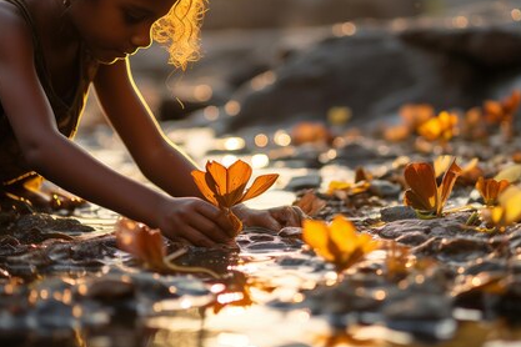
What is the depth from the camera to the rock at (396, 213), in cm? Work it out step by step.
Edge pixels: (380, 217), (416, 212)
Physical size parallel to the image plane ~ 10.4 cm
Size in pixels = sqrt((416 - 380)**2 + (217 - 212)**2) = 36 px
Focal length ~ 940 px
Distance from the camera = focal length * physical size / size in pixels = 940 * 10.4 / 36 = 271.6 cm
